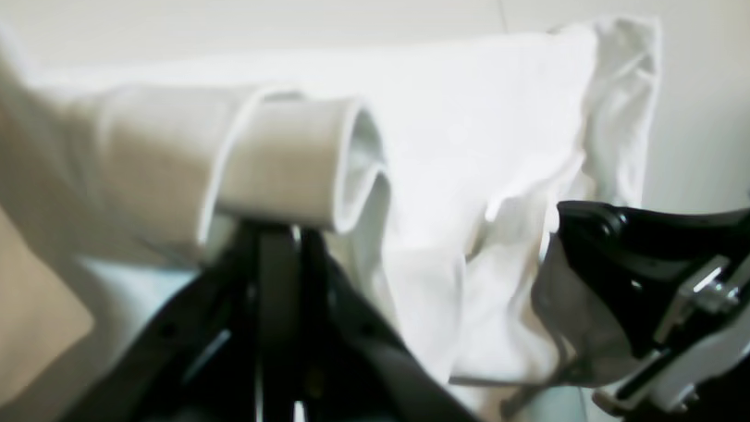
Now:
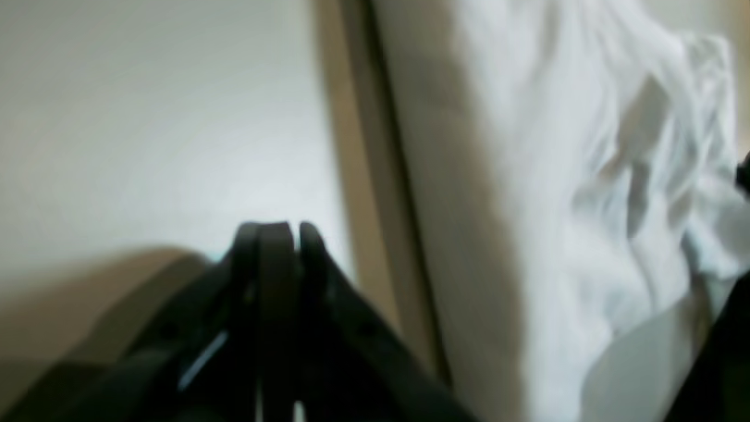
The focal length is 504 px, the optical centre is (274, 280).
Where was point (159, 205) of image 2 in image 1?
out of view
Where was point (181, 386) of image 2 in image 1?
on the gripper
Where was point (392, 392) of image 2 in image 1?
on the gripper
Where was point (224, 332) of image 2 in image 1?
on the gripper
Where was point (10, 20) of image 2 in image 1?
out of view
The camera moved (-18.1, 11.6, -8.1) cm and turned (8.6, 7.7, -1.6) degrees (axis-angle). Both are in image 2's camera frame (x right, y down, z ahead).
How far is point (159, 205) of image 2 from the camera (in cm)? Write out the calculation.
Match in image 1: out of view, so can't triangulate
Depth by eye ≈ 12.1 cm
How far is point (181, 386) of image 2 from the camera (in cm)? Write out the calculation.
Match in image 1: it moves with the camera, so can't triangulate
Depth by eye ≈ 7.8 cm
